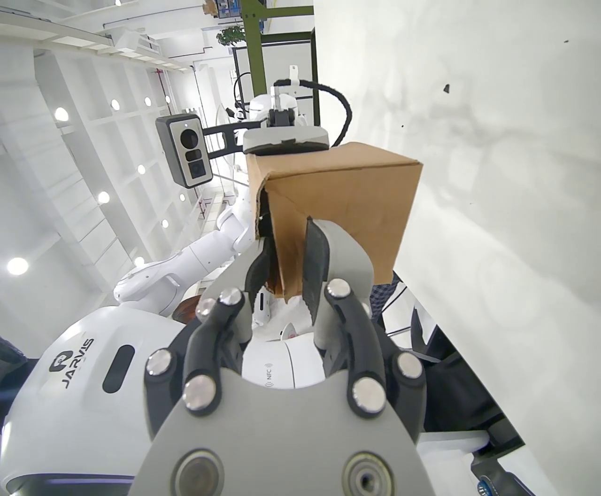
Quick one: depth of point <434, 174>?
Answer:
24.6 cm
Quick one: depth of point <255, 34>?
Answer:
75.5 cm
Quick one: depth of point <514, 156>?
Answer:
15.4 cm
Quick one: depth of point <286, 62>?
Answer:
114.4 cm
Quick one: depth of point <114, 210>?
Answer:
409.7 cm
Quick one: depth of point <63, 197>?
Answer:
328.0 cm
